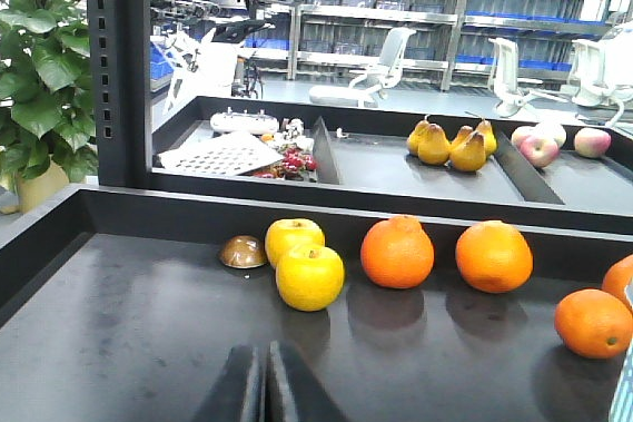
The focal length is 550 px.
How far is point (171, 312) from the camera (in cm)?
65.6
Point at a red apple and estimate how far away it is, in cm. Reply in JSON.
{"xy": [540, 149], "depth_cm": 135.1}
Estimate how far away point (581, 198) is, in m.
1.177
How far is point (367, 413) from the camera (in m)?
0.517
